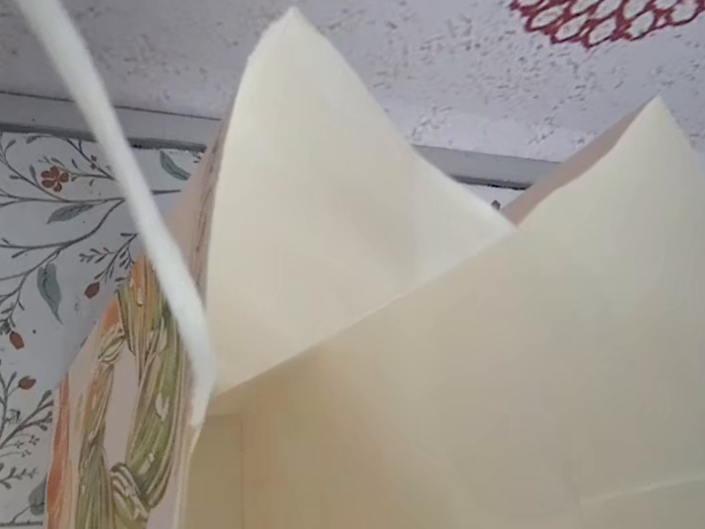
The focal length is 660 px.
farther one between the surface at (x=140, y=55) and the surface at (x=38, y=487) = The surface at (x=140, y=55).
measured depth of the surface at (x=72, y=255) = 36.2 cm.
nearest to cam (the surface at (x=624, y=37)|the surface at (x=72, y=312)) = The surface at (x=72, y=312).
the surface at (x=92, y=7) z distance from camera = 37.3 cm.
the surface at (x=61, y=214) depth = 36.8 cm.
